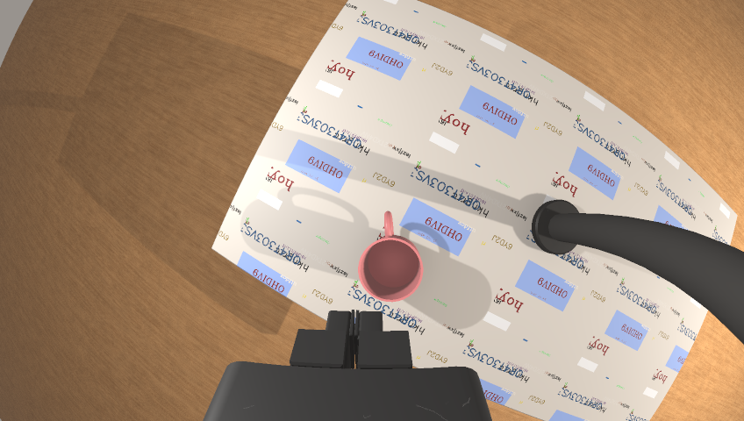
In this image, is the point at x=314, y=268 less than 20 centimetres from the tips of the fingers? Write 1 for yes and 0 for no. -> 0
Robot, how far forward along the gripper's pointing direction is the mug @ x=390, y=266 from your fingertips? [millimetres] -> Around 324 millimetres
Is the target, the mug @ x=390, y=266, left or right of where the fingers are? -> Right
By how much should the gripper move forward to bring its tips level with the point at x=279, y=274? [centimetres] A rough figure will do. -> Around 34 centimetres
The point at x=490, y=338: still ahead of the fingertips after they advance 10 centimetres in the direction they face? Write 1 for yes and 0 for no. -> 1
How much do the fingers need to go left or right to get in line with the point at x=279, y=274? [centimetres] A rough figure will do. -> Left by 15 centimetres
